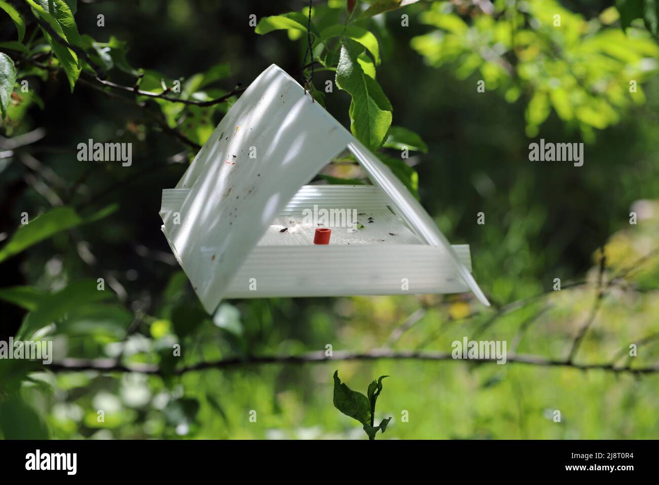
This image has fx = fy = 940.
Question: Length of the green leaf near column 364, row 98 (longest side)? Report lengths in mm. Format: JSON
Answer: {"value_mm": 81}

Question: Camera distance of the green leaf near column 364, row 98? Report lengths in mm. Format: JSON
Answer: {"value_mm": 668}

